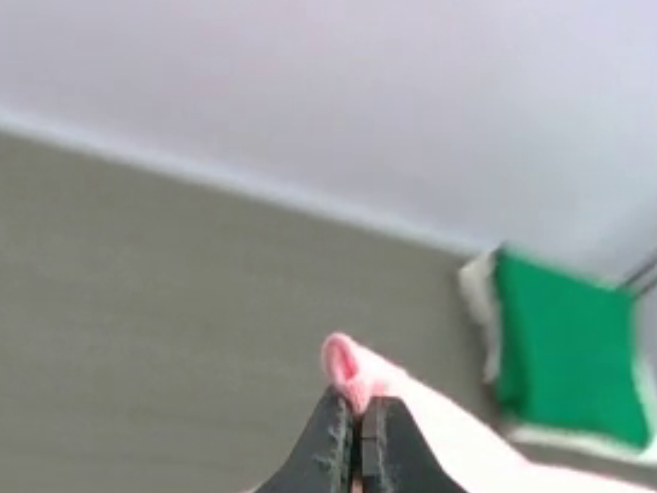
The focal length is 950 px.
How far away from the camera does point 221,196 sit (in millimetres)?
962

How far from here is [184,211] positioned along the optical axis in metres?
0.927

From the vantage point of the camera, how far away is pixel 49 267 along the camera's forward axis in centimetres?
81.1

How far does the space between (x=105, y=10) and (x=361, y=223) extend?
1.193ft

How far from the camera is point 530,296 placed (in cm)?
98.9

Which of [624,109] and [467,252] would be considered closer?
[624,109]

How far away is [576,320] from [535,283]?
0.063 m

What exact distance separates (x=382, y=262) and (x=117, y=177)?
0.957 ft

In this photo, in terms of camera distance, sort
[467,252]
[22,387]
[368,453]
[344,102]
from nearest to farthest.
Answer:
[368,453] < [22,387] < [344,102] < [467,252]

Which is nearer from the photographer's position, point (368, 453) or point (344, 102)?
point (368, 453)

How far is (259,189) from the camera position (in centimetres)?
99.5

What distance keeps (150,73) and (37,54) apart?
9.7 centimetres

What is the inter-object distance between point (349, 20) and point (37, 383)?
40.4 cm

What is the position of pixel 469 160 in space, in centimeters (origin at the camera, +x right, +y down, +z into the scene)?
(15.2, -9.1, 101.4)

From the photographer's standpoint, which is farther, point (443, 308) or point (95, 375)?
point (443, 308)

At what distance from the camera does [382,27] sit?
33.88 inches

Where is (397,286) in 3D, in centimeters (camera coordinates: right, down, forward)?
(7.4, 4.3, 101.1)

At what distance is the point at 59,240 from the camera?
831mm

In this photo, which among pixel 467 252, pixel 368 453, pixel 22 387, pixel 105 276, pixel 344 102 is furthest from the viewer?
pixel 467 252

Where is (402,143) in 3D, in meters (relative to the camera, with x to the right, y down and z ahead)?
(0.077, -0.105, 0.981)

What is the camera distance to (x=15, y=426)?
2.329 feet

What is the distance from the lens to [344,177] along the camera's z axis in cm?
100.9

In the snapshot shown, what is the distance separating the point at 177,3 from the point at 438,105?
277 mm
